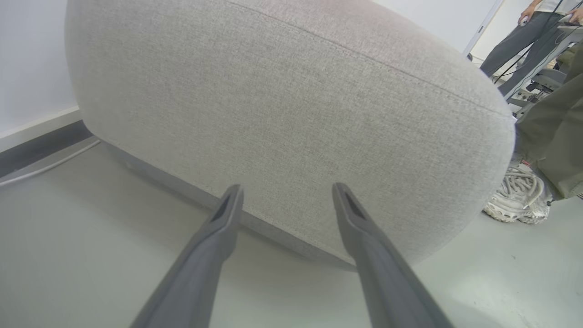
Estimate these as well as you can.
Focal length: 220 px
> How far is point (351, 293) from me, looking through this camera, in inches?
15.1 inches from the camera.
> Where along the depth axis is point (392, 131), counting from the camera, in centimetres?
18.3 centimetres from the camera.
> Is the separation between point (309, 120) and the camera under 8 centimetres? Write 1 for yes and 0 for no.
0
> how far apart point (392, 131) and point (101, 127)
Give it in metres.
Estimated: 0.342 metres.
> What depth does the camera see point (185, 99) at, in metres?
The camera is 0.218 metres from point (185, 99).
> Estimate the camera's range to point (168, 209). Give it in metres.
0.385 metres from the camera.
